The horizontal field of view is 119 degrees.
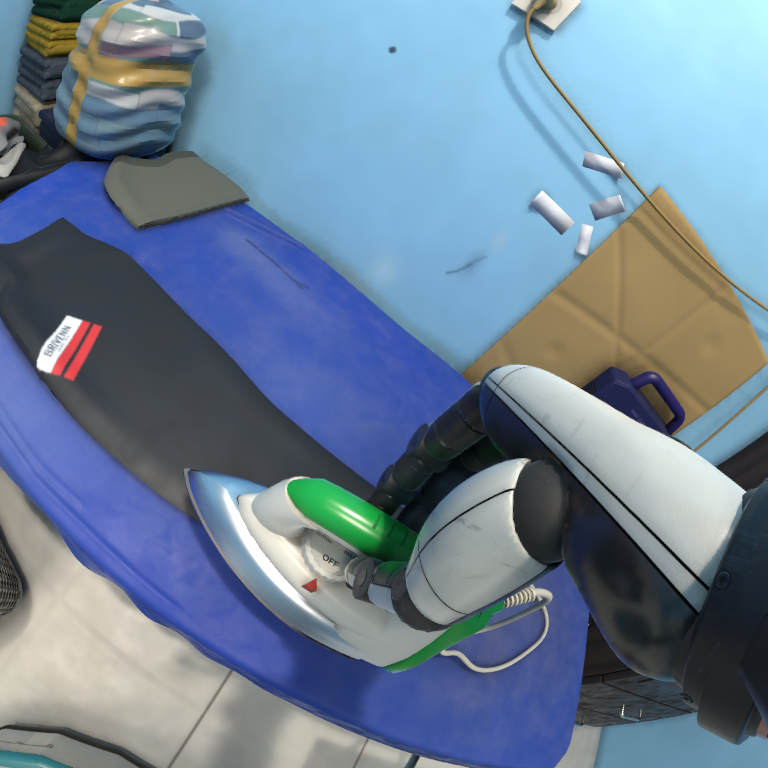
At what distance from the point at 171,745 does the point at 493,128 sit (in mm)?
1349

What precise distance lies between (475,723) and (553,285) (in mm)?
693

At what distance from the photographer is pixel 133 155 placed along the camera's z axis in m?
0.54

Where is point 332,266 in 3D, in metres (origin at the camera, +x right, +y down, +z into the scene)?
(-0.109, -0.248, 0.752)

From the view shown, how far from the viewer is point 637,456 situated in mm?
74

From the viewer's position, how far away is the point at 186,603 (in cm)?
26.4

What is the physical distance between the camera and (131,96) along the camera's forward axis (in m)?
0.42

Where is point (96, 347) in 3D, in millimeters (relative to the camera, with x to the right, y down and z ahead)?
(-329, -42, 335)

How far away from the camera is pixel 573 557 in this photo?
77 millimetres

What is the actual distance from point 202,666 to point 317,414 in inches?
26.51

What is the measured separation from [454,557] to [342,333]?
52.4 cm

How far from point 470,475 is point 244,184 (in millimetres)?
789

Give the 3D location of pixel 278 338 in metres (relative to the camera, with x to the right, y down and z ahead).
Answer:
(-0.152, -0.065, 0.516)

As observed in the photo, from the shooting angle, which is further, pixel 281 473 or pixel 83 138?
pixel 83 138

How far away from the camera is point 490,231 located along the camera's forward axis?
0.60m

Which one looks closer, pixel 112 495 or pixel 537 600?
pixel 112 495

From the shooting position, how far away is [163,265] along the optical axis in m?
0.47

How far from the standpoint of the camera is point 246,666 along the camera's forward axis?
0.26m

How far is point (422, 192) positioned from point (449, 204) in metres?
0.05

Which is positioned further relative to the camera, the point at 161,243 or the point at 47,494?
the point at 161,243

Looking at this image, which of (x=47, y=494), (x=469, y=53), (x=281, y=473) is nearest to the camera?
(x=47, y=494)

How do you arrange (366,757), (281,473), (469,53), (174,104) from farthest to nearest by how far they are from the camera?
(366,757) → (174,104) → (469,53) → (281,473)

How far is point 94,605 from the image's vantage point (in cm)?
52.6
